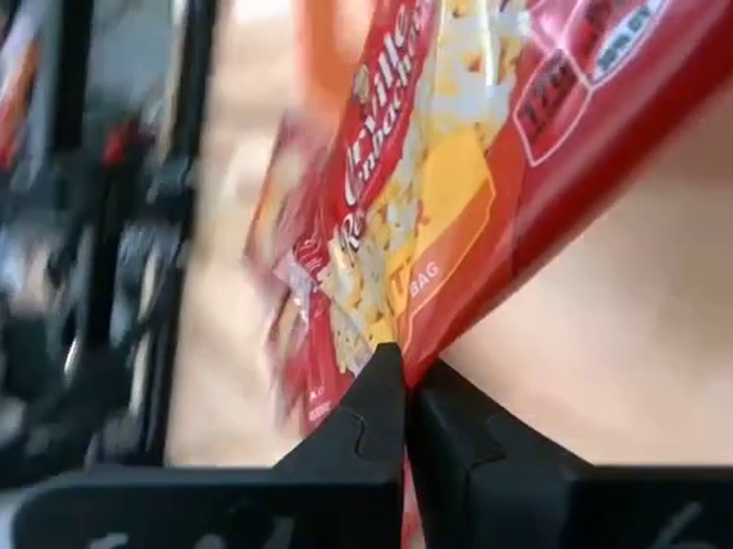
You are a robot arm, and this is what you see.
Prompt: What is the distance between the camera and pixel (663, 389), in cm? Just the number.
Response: 21.7

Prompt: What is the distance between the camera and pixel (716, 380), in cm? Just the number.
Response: 20.3

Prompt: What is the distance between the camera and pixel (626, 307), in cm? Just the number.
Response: 23.2

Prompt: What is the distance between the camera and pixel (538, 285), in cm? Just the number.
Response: 26.7

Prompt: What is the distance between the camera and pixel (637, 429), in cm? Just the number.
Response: 22.4

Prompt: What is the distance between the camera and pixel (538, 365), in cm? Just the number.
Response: 26.4

